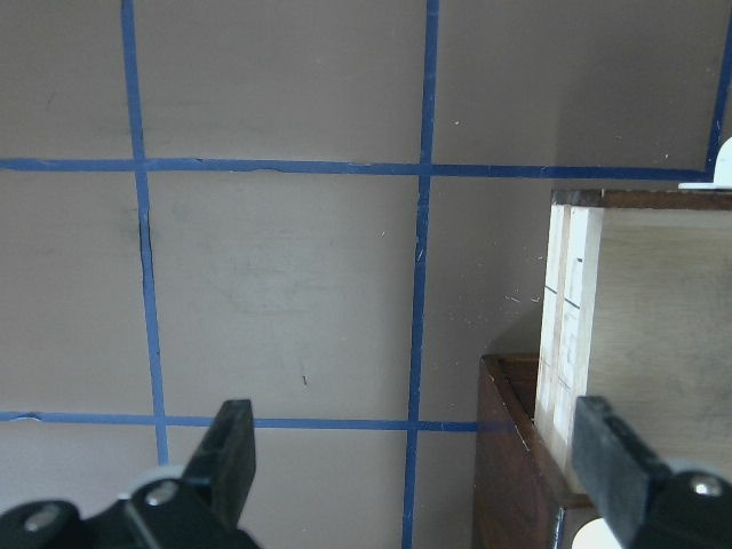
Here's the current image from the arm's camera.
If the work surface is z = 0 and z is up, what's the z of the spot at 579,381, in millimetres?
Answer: It's 156 millimetres up.
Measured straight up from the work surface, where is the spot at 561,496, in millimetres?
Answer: It's 202 millimetres up.
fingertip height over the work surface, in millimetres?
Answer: The drop is 308 millimetres.
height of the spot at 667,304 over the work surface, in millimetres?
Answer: It's 141 millimetres up.
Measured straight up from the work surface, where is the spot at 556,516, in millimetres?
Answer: It's 209 millimetres up.
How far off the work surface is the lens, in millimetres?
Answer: The camera is at 454 millimetres.
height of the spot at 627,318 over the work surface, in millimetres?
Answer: Its height is 144 millimetres.
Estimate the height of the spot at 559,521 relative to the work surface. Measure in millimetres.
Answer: Its height is 211 millimetres.
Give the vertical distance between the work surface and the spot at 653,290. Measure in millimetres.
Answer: Its height is 144 millimetres.
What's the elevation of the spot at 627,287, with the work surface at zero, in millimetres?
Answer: Its height is 148 millimetres.
